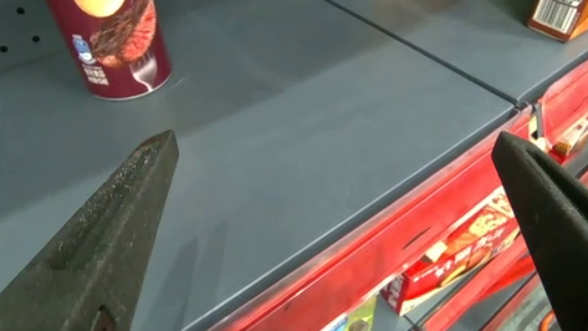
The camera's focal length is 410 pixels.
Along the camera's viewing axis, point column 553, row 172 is 10.1 centimetres out.
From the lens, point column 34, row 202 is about 23.8 centimetres away.
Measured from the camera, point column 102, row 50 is 27.2 centimetres away.
